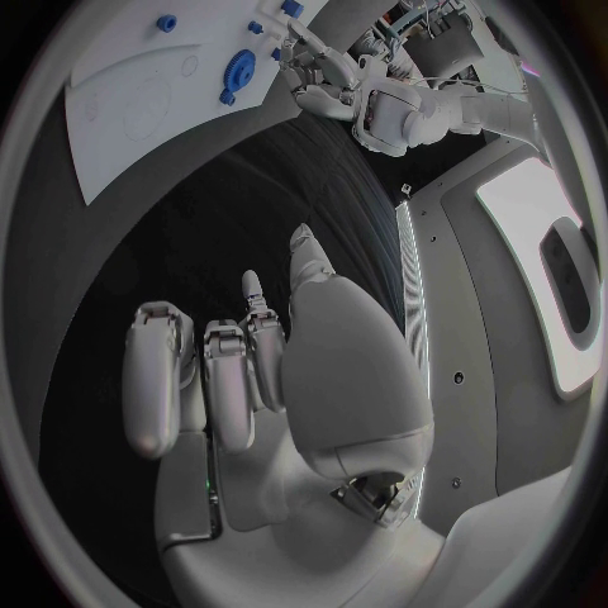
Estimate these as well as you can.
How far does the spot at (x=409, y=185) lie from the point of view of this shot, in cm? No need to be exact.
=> Around 240 centimetres.
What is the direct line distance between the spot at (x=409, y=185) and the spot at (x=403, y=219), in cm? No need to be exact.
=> Just about 63 centimetres.
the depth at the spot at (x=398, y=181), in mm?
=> It's about 2417 millimetres away.
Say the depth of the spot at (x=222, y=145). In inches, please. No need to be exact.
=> The camera is 12 inches from the spot at (x=222, y=145).
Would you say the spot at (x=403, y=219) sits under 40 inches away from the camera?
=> No
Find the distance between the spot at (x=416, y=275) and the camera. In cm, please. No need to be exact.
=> Roughly 171 centimetres from the viewpoint.
